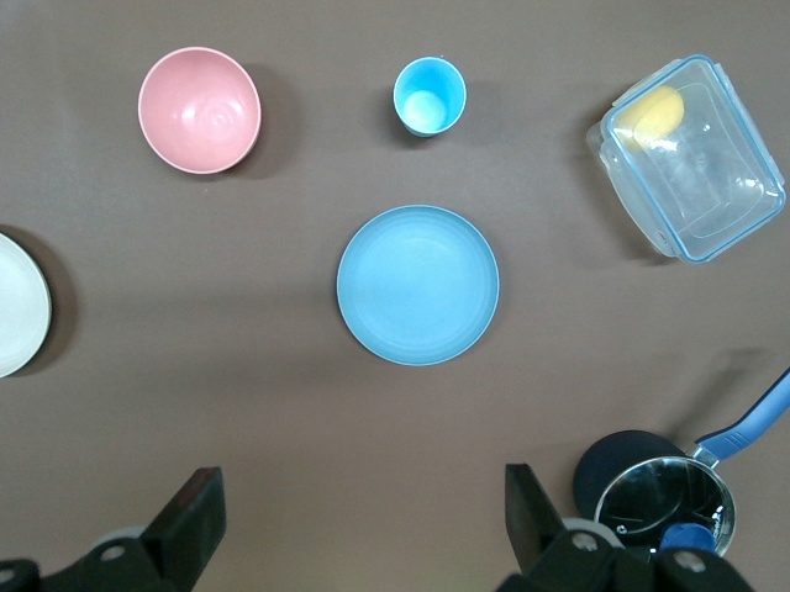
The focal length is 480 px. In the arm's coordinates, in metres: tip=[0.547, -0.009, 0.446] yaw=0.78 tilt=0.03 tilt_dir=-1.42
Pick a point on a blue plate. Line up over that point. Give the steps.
Blue plate: pixel (420, 285)
Where the gripper would land: (391, 296)
Gap right in the image ~ 0.036 m
Gap up in the image ~ 0.014 m
Image right, in the arm's axes = (cos(yaw), sin(yaw)) = (cos(0.78), sin(0.78)) = (0.711, 0.703)
Image up, in the arm's axes = (-sin(yaw), cos(yaw)) = (-0.703, 0.711)
Move = gap right * image right + gap up * image up = 0.036 * (0.711, 0.703) + 0.014 * (-0.703, 0.711) = (0.016, 0.035) m
Goal = tip + move = (0.547, -0.009) + (0.016, 0.035) = (0.563, 0.026) m
Distance to move = sqrt(0.016**2 + 0.035**2) = 0.038 m
Already lined up (within 0.02 m)? 0.038 >= 0.02, so no
